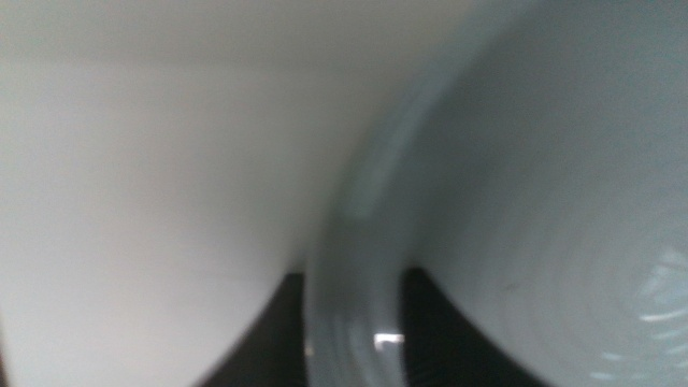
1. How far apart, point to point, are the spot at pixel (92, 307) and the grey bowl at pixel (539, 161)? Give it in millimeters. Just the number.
111
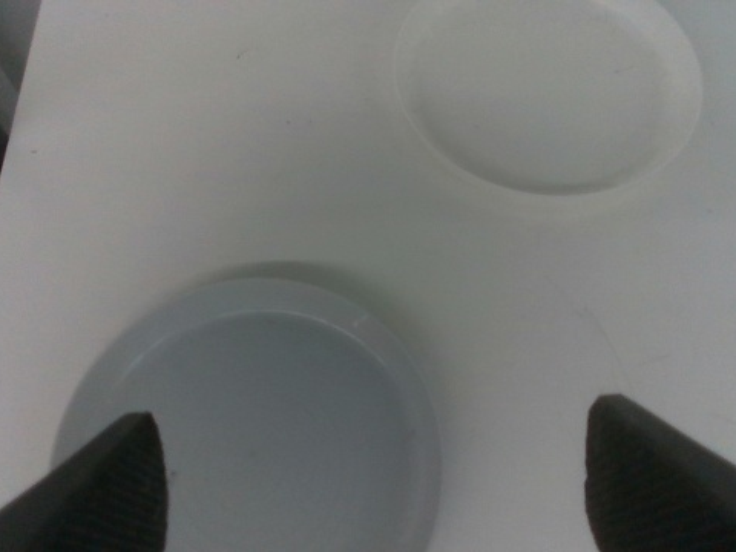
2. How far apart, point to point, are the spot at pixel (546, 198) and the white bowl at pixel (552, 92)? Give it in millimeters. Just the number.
81
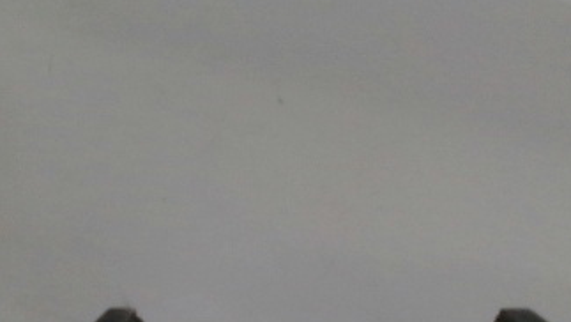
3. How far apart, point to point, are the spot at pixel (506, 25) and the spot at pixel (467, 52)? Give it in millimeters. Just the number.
60
